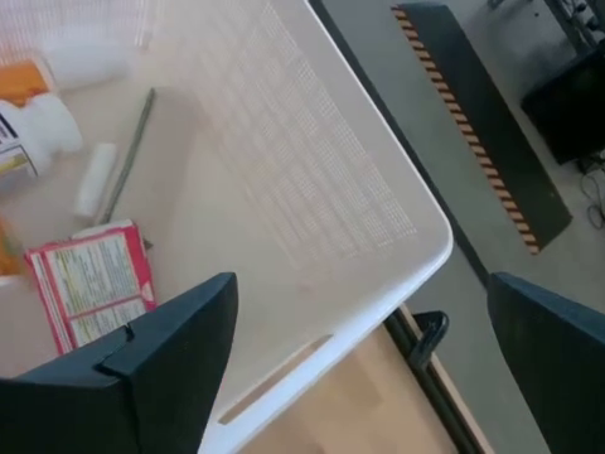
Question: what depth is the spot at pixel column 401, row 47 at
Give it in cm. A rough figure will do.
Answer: about 201 centimeters

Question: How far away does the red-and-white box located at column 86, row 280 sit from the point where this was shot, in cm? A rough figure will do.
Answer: about 33 centimeters

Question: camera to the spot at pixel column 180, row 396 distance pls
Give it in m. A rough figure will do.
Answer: about 0.08 meters

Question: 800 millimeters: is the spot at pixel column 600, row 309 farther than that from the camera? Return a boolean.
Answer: true

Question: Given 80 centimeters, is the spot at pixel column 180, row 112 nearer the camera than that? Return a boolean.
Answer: true

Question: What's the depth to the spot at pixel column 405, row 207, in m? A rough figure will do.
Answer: about 0.31 meters

